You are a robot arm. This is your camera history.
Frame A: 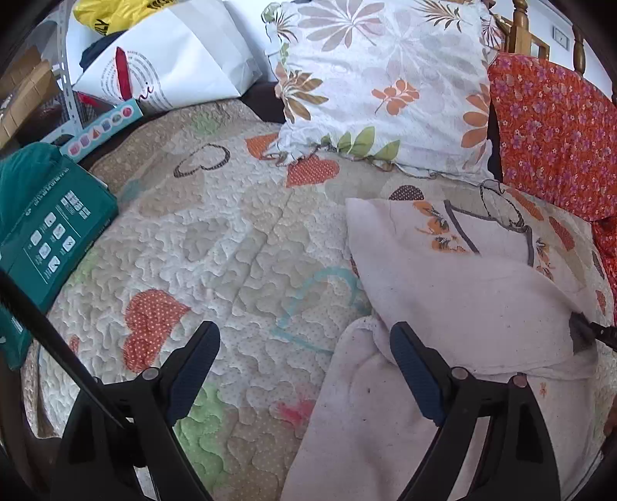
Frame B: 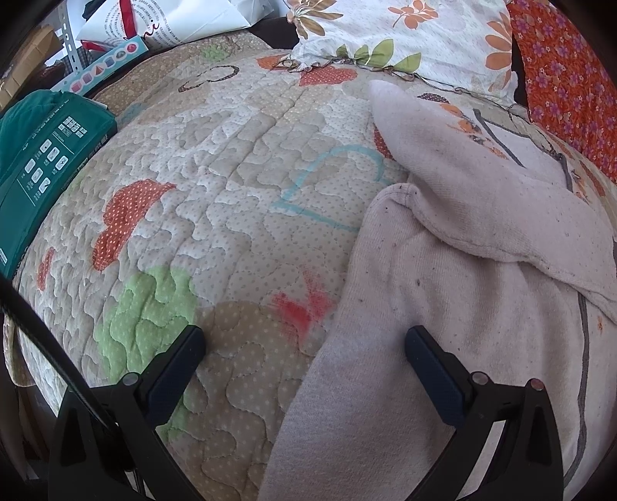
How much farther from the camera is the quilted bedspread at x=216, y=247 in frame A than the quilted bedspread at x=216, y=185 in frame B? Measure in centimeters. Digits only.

9.2

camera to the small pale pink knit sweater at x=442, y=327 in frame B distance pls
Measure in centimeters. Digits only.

10.4

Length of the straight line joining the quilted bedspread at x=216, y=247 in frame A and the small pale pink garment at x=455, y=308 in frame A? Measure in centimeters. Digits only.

25.0

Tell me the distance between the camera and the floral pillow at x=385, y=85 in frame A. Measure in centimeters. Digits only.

29.7

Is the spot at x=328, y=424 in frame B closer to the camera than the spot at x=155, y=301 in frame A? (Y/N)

Y

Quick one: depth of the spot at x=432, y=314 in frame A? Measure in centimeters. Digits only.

16.9

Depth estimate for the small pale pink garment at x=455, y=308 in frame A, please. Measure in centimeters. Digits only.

16.8

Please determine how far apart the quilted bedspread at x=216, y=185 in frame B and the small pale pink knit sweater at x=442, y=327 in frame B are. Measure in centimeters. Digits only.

17.6

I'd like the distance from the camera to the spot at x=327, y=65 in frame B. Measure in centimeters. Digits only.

28.2

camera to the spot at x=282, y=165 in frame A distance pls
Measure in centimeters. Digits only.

35.7

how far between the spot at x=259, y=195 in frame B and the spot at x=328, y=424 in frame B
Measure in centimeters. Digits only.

14.4

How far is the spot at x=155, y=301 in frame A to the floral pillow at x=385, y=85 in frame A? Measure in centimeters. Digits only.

44.9

